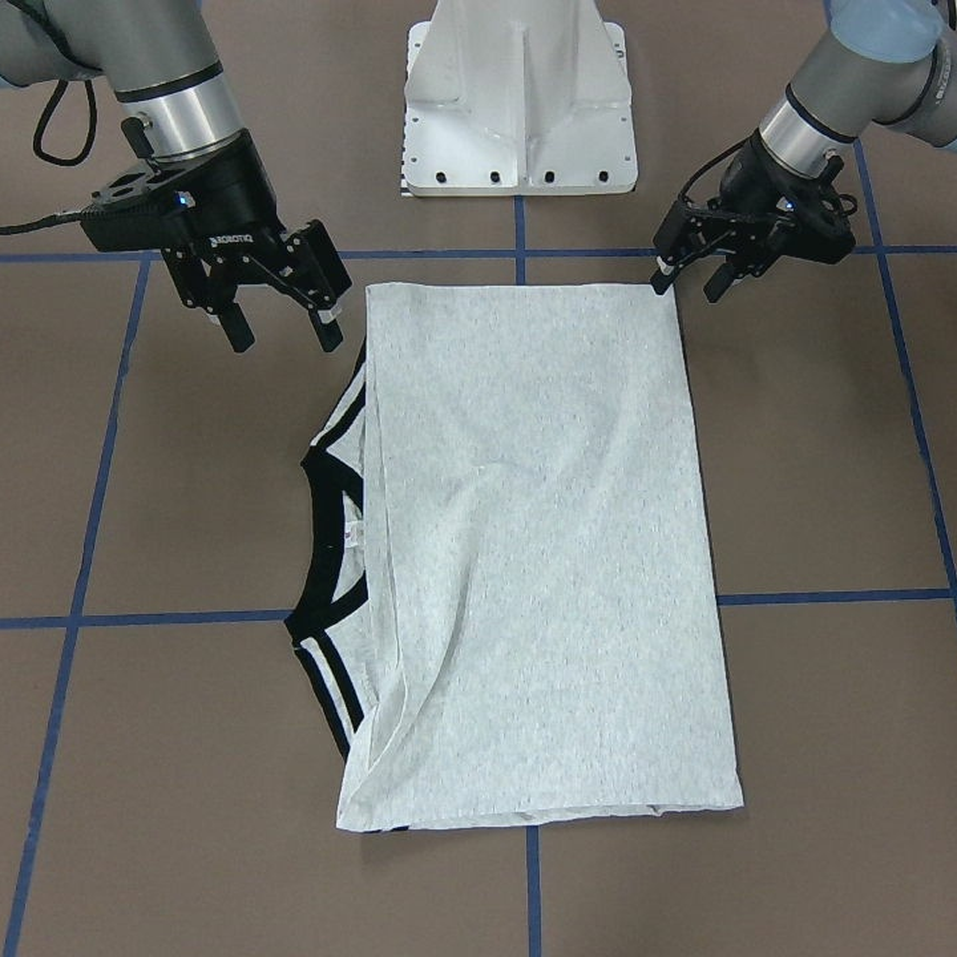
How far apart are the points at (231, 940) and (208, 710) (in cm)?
18.2
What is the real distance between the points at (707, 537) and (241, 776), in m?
0.455
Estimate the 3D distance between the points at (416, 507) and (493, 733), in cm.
22.5
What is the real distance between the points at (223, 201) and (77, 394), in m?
0.364
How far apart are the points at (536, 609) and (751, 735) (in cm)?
21.7
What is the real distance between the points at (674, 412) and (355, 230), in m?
0.411
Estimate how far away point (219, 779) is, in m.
0.762
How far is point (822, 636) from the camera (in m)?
0.836
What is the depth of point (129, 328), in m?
0.936
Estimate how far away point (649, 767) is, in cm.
75.8
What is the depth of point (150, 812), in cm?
75.0
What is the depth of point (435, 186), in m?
1.019
